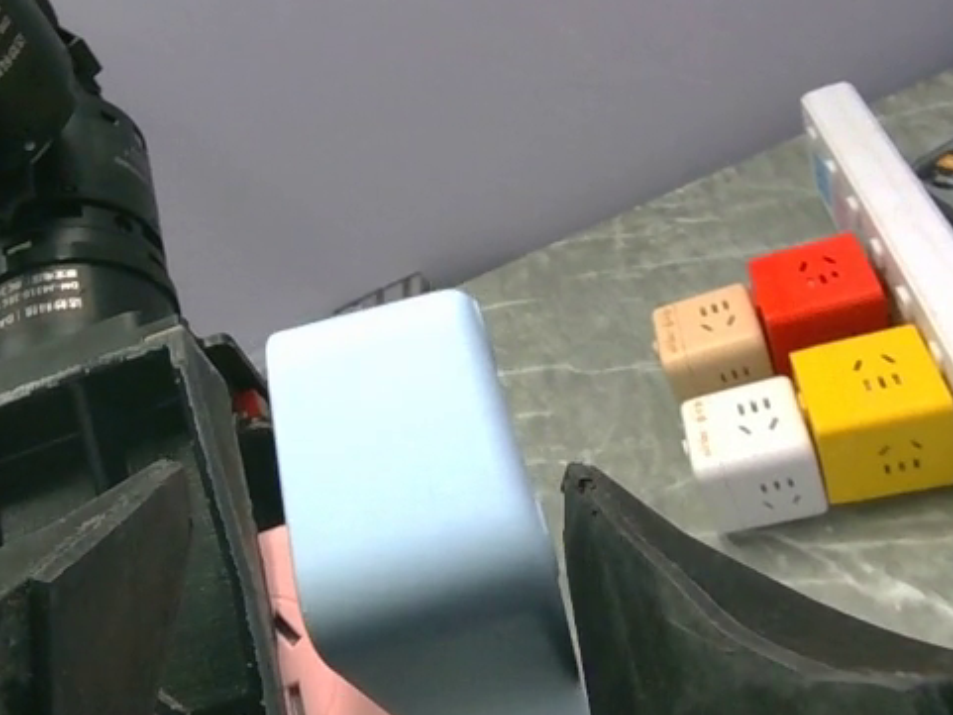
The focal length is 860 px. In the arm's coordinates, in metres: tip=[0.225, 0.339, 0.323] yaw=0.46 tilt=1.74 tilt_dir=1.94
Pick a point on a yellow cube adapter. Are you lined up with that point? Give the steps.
Yellow cube adapter: at (878, 405)
Going straight down, the gripper lands: below the image
Error right in the image ≈ 0.119 m
Error up in the image ≈ 0.195 m
Image right, in the arm's axes = (cos(yaw), sin(yaw)) = (cos(0.46), sin(0.46)) = (0.896, 0.444)
Image up, in the arm's axes = (-sin(yaw), cos(yaw)) = (-0.444, 0.896)
Move = error right × image right + error up × image up = 0.119 × (0.896, 0.444) + 0.195 × (-0.444, 0.896) = (0.020, 0.228) m
Goal = tip + move = (0.225, 0.339) + (0.020, 0.228) = (0.245, 0.567) m
Length of the move = √(0.020² + 0.228²) = 0.229 m
Lined up (within 0.02 m)? 0.229 ≥ 0.02, so no
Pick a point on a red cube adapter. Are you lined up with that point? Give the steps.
Red cube adapter: at (821, 302)
Going straight down, the gripper lands: below the image
Error right in the image ≈ 0.121 m
Error up in the image ≈ 0.274 m
Image right, in the arm's axes = (cos(yaw), sin(yaw)) = (cos(0.46), sin(0.46)) = (0.896, 0.444)
Image up, in the arm's axes = (-sin(yaw), cos(yaw)) = (-0.444, 0.896)
Move = error right × image right + error up × image up = 0.121 × (0.896, 0.444) + 0.274 × (-0.444, 0.896) = (-0.013, 0.299) m
Goal = tip + move = (0.225, 0.339) + (-0.013, 0.299) = (0.212, 0.638) m
Length of the move = √((-0.013)² + 0.299²) = 0.299 m
Lined up (within 0.02 m)? 0.299 ≥ 0.02, so no
